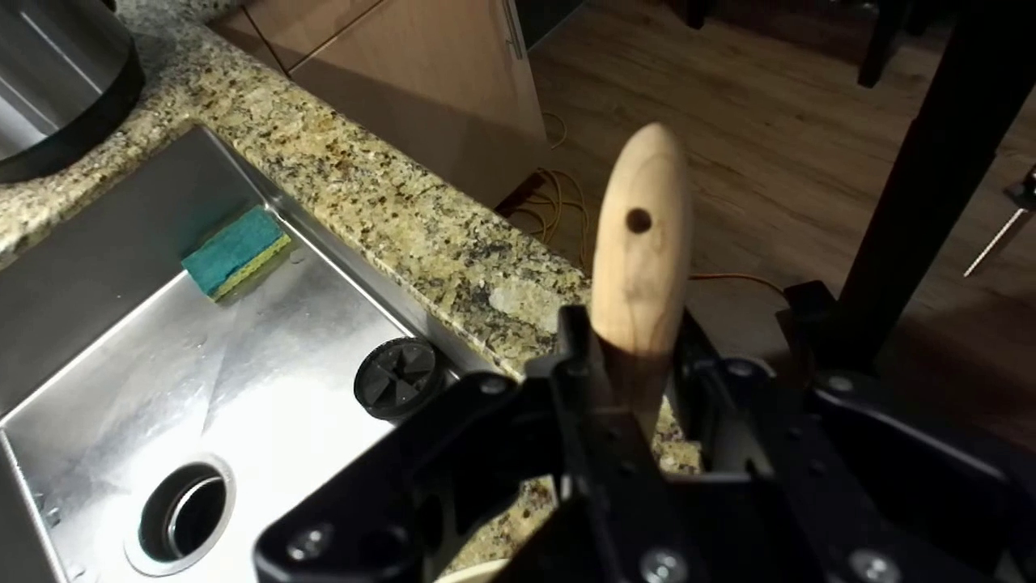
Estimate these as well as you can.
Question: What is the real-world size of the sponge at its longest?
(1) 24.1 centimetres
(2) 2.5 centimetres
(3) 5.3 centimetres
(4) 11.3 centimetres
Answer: (4)

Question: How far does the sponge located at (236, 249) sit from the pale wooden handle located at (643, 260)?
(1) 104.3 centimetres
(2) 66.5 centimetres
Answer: (2)

